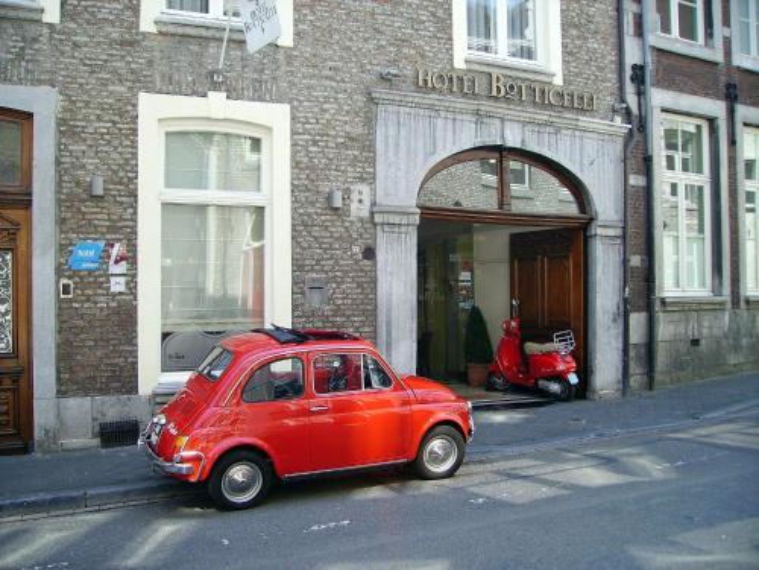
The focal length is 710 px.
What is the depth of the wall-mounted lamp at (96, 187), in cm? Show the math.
Opposite edges: (97, 175), (97, 197)
True span ~ 27.7 cm
Span in the image = 197 - 175 = 22 px
Depth = focal length * true span / span in the image = 710 * 27.7 / 22 = 894.0 cm
